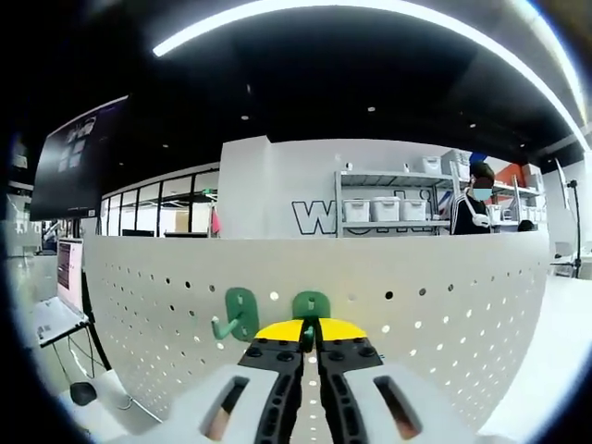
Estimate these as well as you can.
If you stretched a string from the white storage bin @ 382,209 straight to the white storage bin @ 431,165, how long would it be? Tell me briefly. Around 97.5 cm, point to point.
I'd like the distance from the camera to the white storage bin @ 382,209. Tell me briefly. Approximately 195.5 cm.
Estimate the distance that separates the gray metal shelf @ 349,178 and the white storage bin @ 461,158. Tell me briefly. That's roughly 173.7 cm.
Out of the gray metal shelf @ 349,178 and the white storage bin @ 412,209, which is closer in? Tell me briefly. Looks like the white storage bin.
